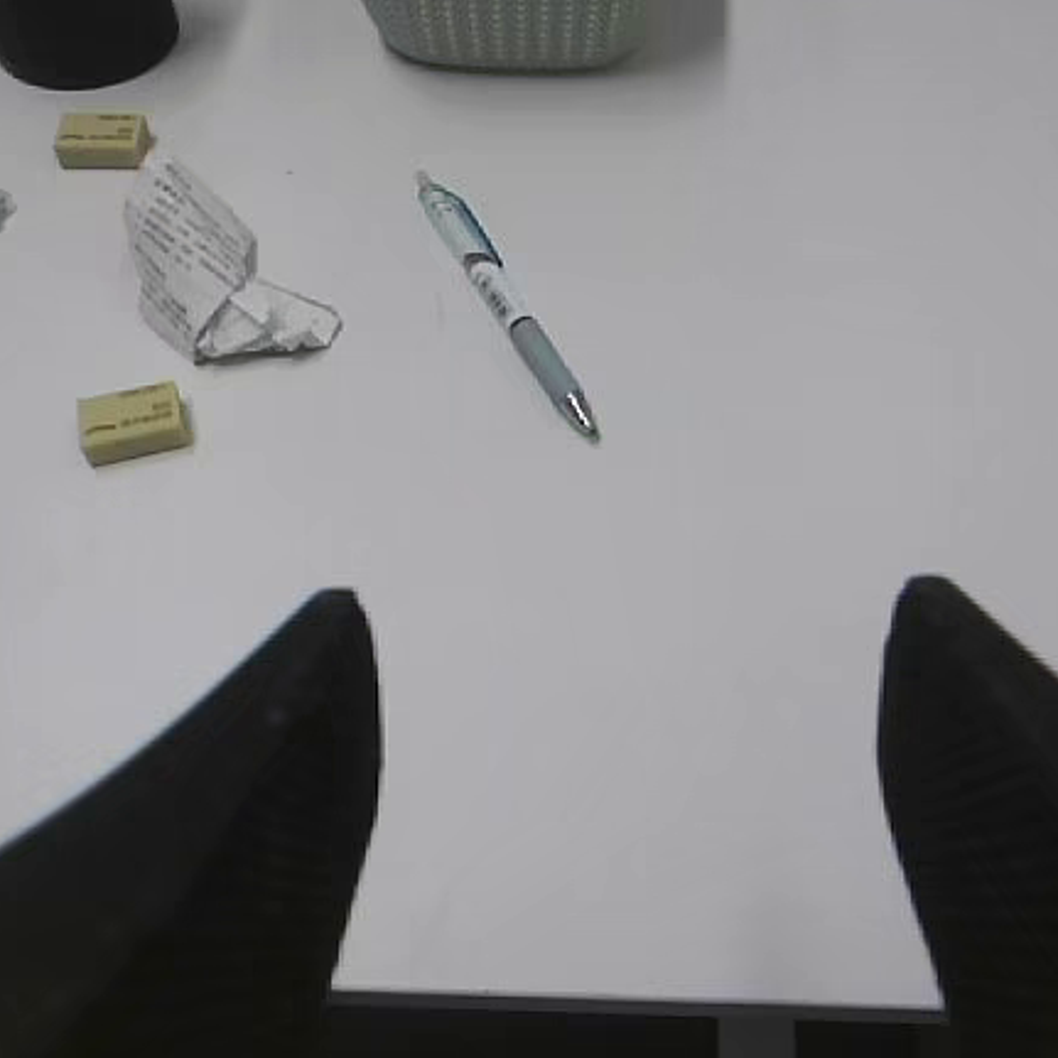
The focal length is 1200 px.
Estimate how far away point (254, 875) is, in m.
0.084
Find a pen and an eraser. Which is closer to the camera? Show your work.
Pen: pixel (445, 209), depth ≈ 47.9 cm
Eraser: pixel (141, 420), depth ≈ 39.9 cm
Depths: 39.9 < 47.9
Answer: eraser
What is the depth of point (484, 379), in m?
0.434
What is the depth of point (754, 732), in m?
0.359
